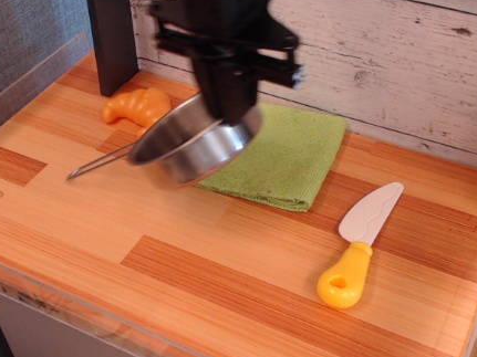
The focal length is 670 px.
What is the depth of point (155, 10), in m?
0.399
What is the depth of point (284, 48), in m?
0.358
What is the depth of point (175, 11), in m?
0.395
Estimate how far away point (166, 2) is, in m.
0.403
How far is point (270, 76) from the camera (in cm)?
38.2
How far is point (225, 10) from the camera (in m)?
0.358
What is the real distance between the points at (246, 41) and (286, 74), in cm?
2.9
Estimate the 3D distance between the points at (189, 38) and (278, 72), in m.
0.066
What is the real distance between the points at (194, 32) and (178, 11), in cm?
2.2
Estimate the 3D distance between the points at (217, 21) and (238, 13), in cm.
1.3
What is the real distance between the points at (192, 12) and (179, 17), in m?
0.021
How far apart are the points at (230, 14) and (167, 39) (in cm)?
6.2
